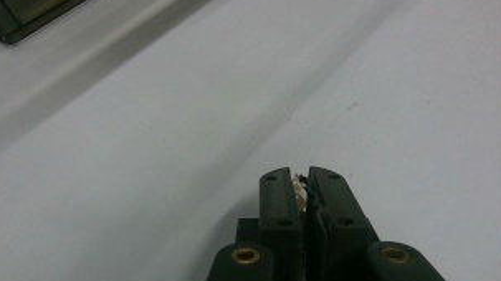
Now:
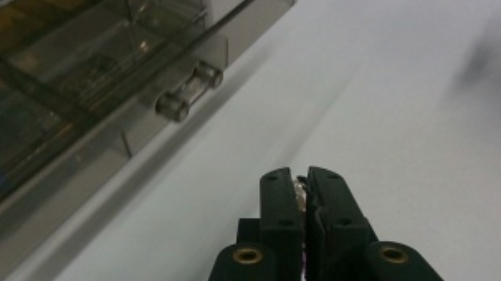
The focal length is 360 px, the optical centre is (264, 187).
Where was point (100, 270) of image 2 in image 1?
[184, 58]
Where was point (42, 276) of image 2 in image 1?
[110, 59]
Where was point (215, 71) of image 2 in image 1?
out of view
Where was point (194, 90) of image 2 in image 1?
out of view
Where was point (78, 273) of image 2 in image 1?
[156, 59]
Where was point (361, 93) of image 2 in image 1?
out of view
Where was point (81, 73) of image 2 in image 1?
out of view
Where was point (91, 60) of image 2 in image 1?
out of view
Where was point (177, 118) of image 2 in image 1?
out of view
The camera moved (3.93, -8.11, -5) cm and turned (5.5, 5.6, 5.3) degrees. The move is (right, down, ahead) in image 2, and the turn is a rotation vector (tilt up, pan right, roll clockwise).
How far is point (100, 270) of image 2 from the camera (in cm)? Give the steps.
In image 1: (184, 58)
Lens distortion: small
With the camera's turn undone = (184, 58) rotated by (-5.5, -5.6, -5.3) degrees = (139, 102)
Parallax in y = 102 - 270 = -168 px
Pixels from centre = 102 - 187 = -85 px
Depth = (focal length * move down - pixels from centre * move ahead) / parallax = (360 * (-8.11) - (-85) * (-5)) / (-168) = (-2919.6 - 425) / (-168) = -3344.6 / (-168) = 19.9 cm
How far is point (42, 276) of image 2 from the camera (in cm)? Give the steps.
In image 1: (110, 59)
Lens distortion: small
With the camera's turn undone = (110, 59) rotated by (-5.5, -5.6, -5.3) degrees = (61, 108)
Parallax in y = 108 - 276 = -168 px
Pixels from centre = 108 - 187 = -79 px
Depth = (focal length * move down - pixels from centre * move ahead) / parallax = (360 * (-8.11) - (-79) * (-5)) / (-168) = (-2919.6 - 395) / (-168) = -3314.6 / (-168) = 19.7 cm
